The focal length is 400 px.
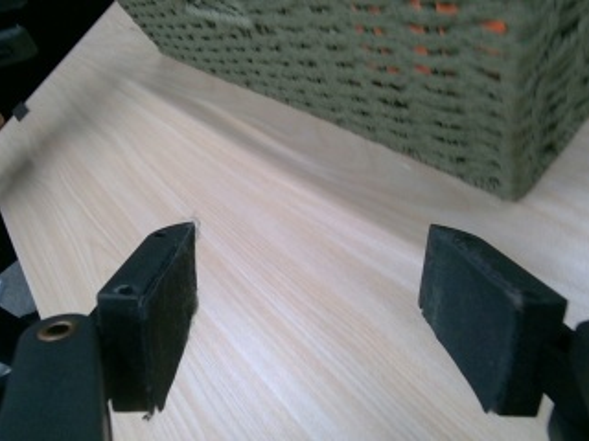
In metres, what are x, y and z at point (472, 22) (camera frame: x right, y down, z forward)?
(0.054, -0.061, 0.126)

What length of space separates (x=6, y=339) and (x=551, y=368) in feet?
2.050

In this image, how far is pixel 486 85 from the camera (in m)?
0.142

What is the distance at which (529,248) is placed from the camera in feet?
0.588

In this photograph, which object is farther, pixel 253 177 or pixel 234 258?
pixel 253 177

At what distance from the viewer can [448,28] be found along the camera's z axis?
13.3 centimetres

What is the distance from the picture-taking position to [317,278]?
21.8 cm

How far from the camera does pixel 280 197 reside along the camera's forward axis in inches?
10.07

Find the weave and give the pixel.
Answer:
(433, 8)

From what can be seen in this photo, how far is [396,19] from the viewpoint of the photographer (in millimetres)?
145

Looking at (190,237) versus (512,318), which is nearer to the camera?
(512,318)

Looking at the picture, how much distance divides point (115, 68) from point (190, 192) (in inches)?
10.58

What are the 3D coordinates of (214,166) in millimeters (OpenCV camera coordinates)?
(-61, -41, 299)

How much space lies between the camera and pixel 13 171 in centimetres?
46.6

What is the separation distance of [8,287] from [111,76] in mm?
1747

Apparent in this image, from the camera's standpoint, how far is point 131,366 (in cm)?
6.8

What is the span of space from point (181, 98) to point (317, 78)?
18.7 cm

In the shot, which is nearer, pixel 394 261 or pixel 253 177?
pixel 394 261
